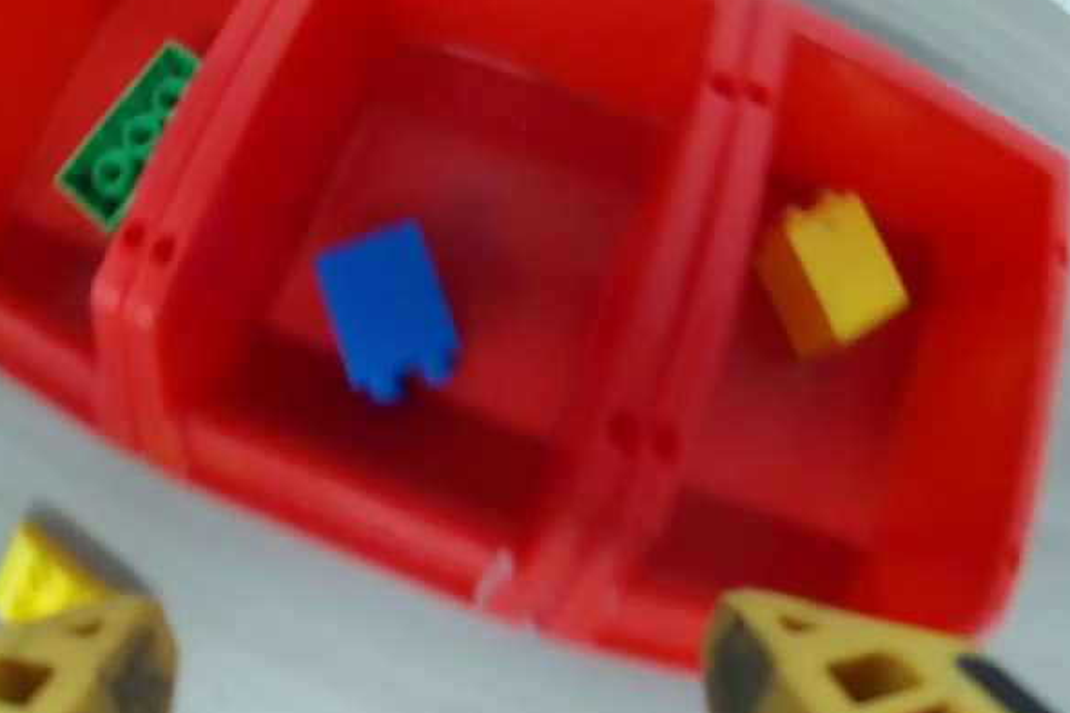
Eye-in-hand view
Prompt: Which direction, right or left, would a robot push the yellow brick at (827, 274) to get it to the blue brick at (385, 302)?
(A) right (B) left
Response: B

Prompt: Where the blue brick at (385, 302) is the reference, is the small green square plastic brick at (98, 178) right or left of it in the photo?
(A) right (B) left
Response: B

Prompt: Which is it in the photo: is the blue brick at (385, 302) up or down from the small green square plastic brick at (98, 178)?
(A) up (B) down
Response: B

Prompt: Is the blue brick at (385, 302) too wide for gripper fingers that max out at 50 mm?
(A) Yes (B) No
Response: B

